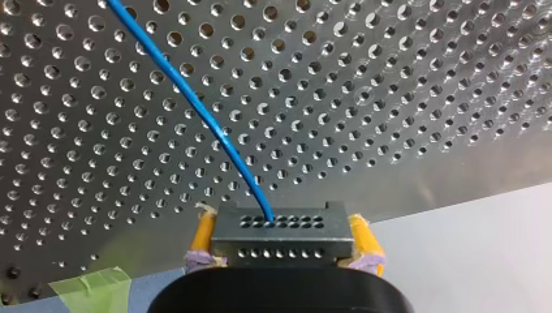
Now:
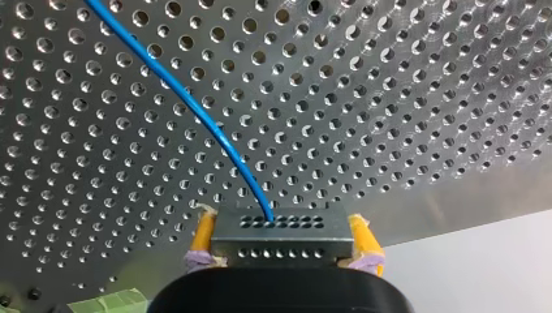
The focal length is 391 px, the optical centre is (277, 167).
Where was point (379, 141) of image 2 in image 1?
[365, 113]
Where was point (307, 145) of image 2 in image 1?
[291, 117]
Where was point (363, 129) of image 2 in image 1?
[349, 99]
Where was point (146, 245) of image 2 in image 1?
[127, 222]
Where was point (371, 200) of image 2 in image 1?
[358, 175]
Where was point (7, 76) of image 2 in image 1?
out of view
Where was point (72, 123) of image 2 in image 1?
[44, 92]
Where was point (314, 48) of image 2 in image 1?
[297, 13]
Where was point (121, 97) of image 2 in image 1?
[95, 63]
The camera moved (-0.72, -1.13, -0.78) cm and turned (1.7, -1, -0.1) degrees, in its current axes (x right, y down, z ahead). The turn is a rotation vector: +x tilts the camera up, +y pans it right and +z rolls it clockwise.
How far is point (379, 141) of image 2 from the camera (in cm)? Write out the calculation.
Same point in image 1: (365, 113)
Lens distortion: small
With the camera's turn undone = (365, 113) rotated by (-1.7, 1, 0.1) degrees = (372, 125)
Shift in y = 125 - 141 = -16 px
Pixels from centre = 125 - 167 = -42 px
Depth = (focal length * move down - pixels from centre * move ahead) / shift = (391 * (-1.13) - (-42) * (-0.78)) / (-16) = (-441.83 - 32.76) / (-16) = -474.59 / (-16) = 29.7 cm
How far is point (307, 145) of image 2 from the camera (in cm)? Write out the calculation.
Same point in image 1: (291, 117)
Lens distortion: small
With the camera's turn undone = (291, 117) rotated by (-1.7, 1, 0.1) degrees = (298, 129)
Shift in y = 129 - 145 = -16 px
Pixels from centre = 129 - 167 = -38 px
Depth = (focal length * move down - pixels from centre * move ahead) / shift = (391 * (-1.13) - (-38) * (-0.78)) / (-16) = (-441.83 - 29.64) / (-16) = -471.47 / (-16) = 29.5 cm
